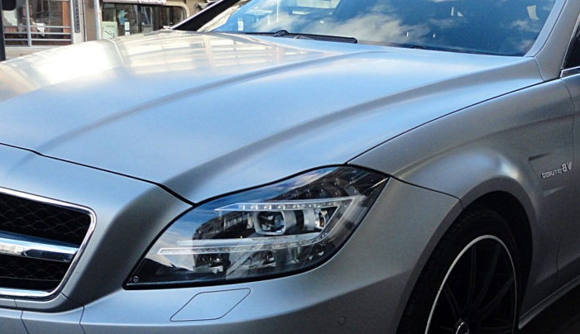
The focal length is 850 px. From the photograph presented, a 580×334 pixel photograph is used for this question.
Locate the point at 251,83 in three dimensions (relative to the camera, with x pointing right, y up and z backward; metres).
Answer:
(-0.11, 0.23, -2.37)

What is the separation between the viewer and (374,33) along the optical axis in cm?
322

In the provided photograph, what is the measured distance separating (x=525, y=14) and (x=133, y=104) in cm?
158

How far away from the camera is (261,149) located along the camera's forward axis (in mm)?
1961

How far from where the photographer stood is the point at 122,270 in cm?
181

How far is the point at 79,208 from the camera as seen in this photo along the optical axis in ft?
6.01

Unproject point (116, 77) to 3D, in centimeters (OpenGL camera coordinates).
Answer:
(-51, 26, -249)

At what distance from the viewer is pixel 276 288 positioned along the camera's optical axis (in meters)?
1.77

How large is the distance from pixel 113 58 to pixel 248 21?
3.01ft

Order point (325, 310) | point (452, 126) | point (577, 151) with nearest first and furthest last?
1. point (325, 310)
2. point (452, 126)
3. point (577, 151)

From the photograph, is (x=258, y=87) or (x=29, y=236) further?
(x=258, y=87)

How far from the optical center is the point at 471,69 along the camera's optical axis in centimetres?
264

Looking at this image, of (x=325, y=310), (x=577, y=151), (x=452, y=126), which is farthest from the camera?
(x=577, y=151)

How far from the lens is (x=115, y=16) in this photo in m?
43.2

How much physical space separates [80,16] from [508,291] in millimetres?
40835

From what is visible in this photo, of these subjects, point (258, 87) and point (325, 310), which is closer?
point (325, 310)

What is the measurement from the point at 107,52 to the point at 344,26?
932 mm

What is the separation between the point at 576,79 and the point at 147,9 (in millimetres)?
43406

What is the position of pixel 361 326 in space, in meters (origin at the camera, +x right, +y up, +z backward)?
(0.16, -0.36, -1.88)

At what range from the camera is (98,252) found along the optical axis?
1.80 meters

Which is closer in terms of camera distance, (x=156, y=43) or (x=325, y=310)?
(x=325, y=310)

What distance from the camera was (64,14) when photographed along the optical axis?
40.7 m

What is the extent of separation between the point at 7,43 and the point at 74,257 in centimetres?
3743
